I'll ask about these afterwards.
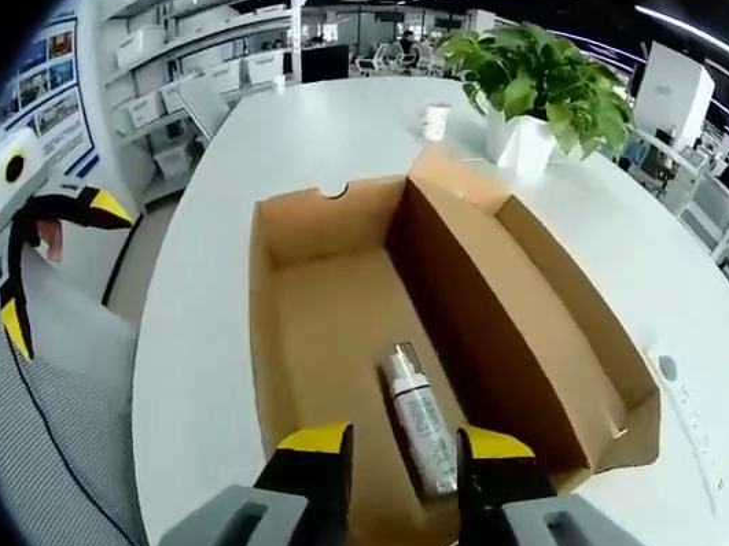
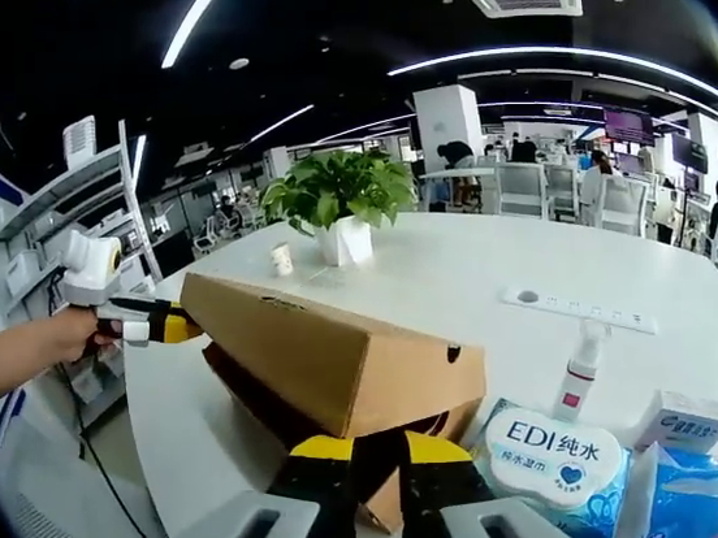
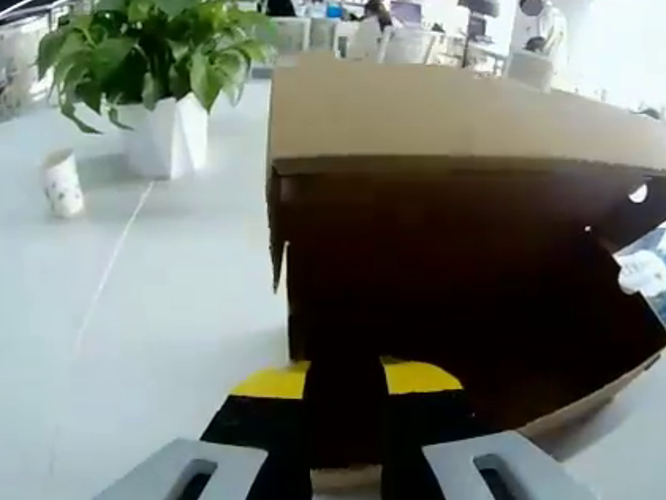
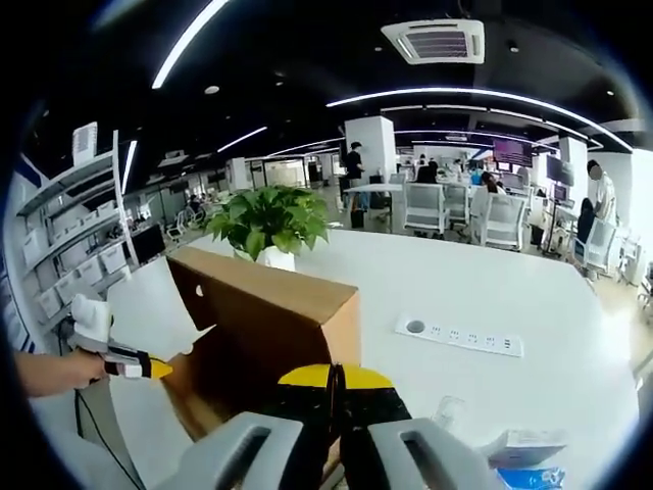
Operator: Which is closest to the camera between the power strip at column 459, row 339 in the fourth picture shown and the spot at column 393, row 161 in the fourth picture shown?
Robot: The power strip at column 459, row 339 in the fourth picture shown.
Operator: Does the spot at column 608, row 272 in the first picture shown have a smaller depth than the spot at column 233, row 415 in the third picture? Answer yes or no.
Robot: No.
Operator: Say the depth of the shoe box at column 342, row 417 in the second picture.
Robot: ~0.087 meters.
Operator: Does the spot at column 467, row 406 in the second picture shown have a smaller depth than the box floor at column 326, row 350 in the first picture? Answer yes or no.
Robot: Yes.
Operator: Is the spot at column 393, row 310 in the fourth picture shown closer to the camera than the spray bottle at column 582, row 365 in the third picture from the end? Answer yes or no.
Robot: No.
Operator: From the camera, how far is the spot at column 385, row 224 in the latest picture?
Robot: ~3.885 meters.
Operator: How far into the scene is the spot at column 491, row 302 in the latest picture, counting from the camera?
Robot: ~0.447 meters.
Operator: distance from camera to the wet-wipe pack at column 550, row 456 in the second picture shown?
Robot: ~0.114 meters.
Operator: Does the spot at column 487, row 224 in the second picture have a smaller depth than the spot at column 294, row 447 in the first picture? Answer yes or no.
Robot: No.
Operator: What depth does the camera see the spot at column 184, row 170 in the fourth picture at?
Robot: ~4.665 meters.
